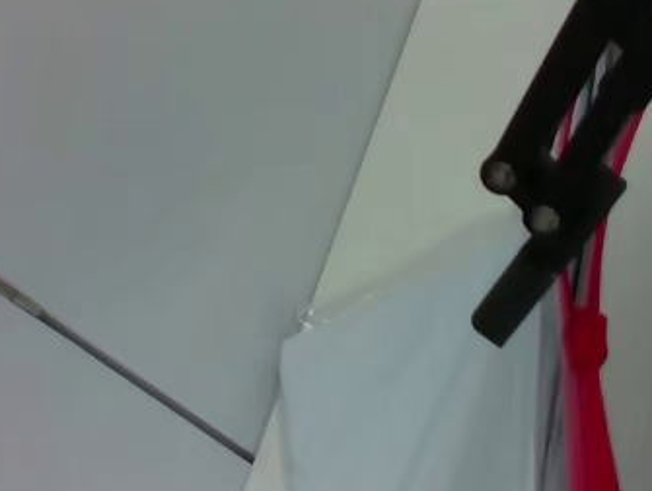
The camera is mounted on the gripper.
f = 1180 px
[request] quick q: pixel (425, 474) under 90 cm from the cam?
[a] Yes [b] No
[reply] a
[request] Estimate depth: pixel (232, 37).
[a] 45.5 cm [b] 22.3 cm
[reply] a
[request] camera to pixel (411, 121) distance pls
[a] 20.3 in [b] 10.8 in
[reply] a
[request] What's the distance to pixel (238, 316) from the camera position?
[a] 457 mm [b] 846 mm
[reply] a
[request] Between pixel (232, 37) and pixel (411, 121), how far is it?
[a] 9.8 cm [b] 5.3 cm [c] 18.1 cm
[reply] a
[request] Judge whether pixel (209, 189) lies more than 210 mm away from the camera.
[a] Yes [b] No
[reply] a
